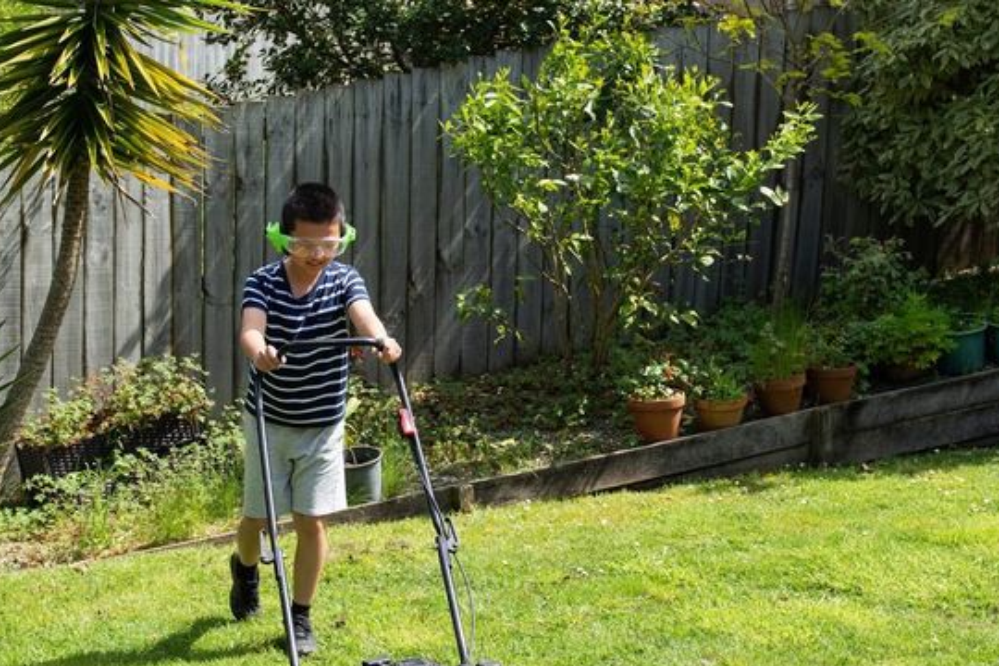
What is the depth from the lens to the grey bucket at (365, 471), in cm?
801.6
